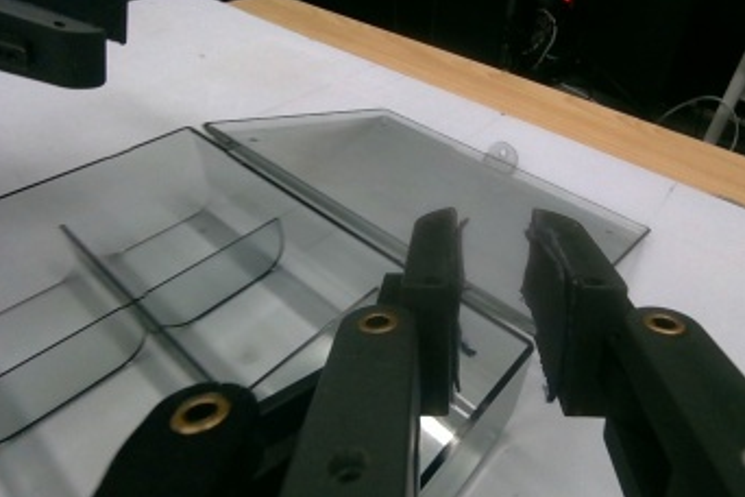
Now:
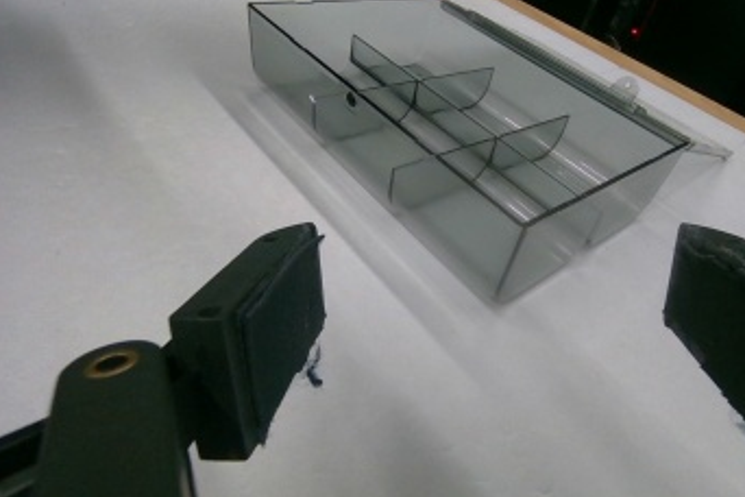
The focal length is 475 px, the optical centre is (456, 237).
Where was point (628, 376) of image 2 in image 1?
out of view
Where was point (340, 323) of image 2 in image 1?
out of view
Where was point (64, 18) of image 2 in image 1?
out of view
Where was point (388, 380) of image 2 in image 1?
out of view
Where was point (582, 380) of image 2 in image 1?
out of view
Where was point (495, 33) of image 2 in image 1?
[266, 173]
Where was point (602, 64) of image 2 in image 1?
[478, 116]
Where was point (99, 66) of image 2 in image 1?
out of view
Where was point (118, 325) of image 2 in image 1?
out of view
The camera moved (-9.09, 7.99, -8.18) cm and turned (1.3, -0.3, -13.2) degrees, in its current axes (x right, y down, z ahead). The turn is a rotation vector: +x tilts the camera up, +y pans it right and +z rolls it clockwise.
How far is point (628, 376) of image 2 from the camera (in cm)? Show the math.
Same point in image 1: out of view, so can't triangulate
Estimated depth ≈ 16.8 cm
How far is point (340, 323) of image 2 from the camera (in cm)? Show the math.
Same point in image 1: out of view, so can't triangulate
Estimated depth ≈ 15.8 cm
